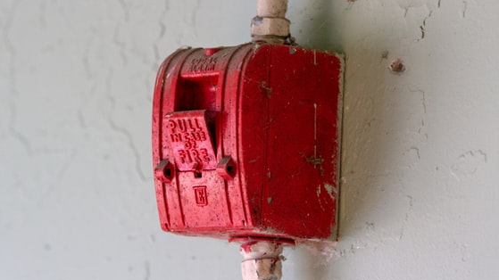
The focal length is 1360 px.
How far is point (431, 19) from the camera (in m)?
0.941
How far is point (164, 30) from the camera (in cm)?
108.8
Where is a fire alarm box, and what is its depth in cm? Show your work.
Pixel: (248, 142)
Edge pixels: (246, 44), (250, 236)
Apparent span = sqrt((250 - 246)^2 + (236 - 44)^2) = 192 px
True span: about 13.0 cm
Distance from the camera = focal length * true span / apparent span = 1360 * 13.0 / 192 = 92.1 cm
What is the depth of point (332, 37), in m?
0.985
